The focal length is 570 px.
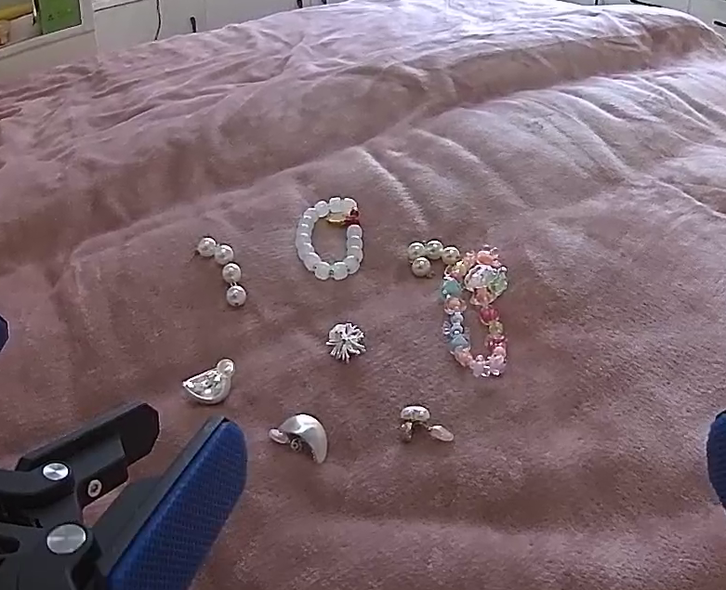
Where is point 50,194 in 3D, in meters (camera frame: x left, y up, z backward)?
(0.260, 0.075, -0.414)

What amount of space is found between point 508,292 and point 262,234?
0.16 m

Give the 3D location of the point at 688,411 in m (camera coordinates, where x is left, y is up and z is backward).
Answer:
(-0.161, -0.062, -0.252)

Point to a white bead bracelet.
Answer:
(331, 239)

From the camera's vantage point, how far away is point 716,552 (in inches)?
7.51

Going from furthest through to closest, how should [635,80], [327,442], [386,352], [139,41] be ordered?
[139,41], [635,80], [386,352], [327,442]

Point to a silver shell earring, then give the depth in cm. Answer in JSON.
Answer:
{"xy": [303, 434], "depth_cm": 25.9}

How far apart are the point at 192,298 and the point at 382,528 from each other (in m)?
0.18

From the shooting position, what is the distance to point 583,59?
2.055 ft

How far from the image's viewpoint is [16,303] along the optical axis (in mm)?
335

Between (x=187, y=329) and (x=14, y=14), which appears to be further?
(x=14, y=14)

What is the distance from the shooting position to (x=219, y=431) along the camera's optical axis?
0.12m

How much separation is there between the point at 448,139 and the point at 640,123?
7.93 inches

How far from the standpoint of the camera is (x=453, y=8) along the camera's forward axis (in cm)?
102.1

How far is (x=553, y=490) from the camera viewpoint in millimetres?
235

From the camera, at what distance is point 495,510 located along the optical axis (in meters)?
0.23

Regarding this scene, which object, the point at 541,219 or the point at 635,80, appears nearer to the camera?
the point at 541,219

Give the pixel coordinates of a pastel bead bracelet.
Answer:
[477, 318]

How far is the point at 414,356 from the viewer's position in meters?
0.30

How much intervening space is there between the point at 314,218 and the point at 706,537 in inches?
12.07
